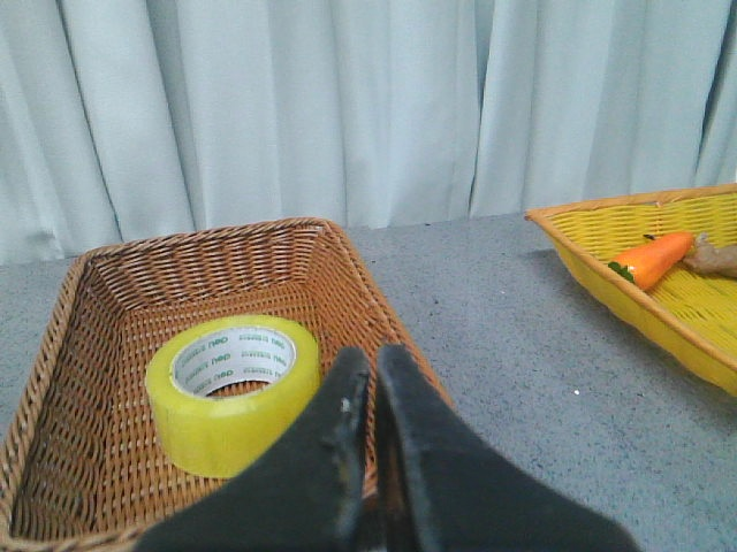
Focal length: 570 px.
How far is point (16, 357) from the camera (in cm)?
48.7
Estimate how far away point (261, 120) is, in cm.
62.4
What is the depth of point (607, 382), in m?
0.446
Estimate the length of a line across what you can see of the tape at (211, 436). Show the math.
Actual span ≈ 11.6 cm
Opposite edges: (163, 448), (291, 320)
Span in pixels = √((291 - 163)² + (448 - 320)²) = 181 px
